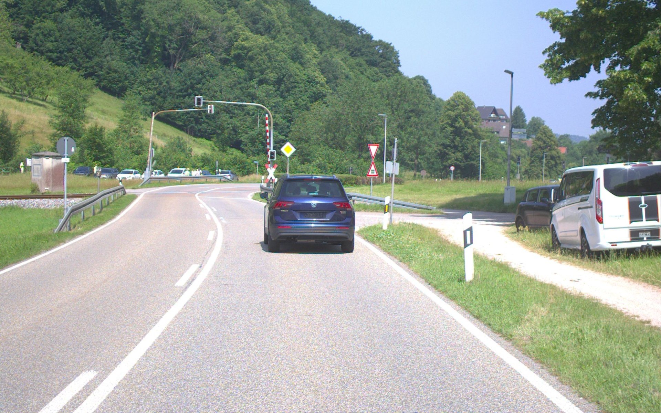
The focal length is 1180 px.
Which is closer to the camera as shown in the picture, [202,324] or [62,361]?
[62,361]

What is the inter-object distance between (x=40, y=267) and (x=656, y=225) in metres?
11.6

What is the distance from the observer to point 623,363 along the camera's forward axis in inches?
377

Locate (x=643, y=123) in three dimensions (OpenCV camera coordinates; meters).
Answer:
(11.17, -2.79, 41.82)

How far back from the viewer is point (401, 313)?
46.6ft

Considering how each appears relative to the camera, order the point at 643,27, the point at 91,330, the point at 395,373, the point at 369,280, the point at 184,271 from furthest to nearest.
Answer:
the point at 643,27 > the point at 184,271 > the point at 369,280 > the point at 91,330 > the point at 395,373

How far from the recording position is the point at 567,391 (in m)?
8.97

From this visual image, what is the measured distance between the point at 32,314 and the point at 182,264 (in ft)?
26.3

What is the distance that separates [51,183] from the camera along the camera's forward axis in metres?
72.2

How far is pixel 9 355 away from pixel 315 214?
13324 millimetres

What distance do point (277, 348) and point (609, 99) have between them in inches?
1139

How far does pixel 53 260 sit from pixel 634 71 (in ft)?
72.7

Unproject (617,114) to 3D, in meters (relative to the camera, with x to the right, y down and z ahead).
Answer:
(9.24, -2.78, 37.69)

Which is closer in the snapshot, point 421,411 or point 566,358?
point 421,411

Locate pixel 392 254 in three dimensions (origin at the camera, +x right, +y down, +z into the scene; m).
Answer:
(1.35, 1.07, 24.62)

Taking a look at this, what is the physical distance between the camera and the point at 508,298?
14.8 metres

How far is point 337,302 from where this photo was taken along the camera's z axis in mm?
15270

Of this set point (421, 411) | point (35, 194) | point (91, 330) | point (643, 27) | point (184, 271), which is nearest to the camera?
point (421, 411)

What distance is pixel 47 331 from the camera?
12164 millimetres

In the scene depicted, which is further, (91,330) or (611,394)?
(91,330)

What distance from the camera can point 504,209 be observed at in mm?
52865

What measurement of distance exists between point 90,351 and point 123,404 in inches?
107

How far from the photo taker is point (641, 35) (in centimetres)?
3599
